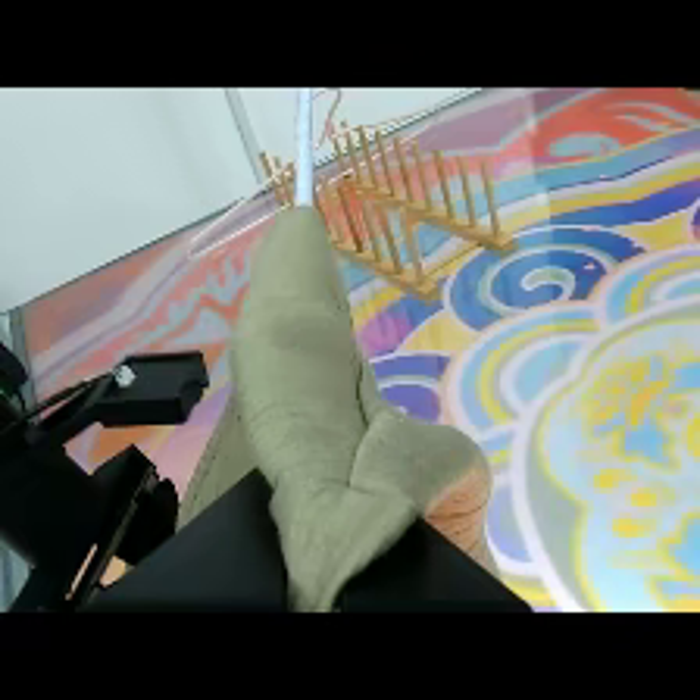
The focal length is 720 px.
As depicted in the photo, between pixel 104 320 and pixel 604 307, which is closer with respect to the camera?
pixel 604 307

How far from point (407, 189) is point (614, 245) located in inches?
12.13

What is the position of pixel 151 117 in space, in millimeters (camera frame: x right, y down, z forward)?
(-243, -432, 1143)

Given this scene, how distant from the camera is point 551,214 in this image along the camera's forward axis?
0.82 meters

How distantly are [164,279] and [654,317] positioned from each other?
641 mm

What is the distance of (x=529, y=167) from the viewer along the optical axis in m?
0.94

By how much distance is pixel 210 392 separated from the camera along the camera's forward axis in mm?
738

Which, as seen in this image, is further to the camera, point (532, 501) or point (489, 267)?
point (489, 267)

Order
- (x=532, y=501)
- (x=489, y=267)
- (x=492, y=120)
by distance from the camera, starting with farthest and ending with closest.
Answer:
(x=492, y=120) → (x=489, y=267) → (x=532, y=501)

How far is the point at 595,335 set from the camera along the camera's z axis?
627 mm

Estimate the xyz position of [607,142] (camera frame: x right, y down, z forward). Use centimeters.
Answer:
(39.2, -31.8, 92.9)

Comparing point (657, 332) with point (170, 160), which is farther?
point (170, 160)

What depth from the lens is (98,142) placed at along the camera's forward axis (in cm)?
114.1

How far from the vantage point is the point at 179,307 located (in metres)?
0.93

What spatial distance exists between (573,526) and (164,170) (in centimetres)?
94.1

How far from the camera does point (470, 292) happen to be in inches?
29.33

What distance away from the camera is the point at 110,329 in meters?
0.93

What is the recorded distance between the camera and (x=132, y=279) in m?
1.04

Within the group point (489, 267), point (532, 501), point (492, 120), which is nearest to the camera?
point (532, 501)

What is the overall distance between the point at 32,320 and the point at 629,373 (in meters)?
0.79

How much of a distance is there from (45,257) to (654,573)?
1.06 m

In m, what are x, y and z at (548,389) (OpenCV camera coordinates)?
(0.202, 0.001, 0.592)

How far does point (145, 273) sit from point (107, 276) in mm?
68
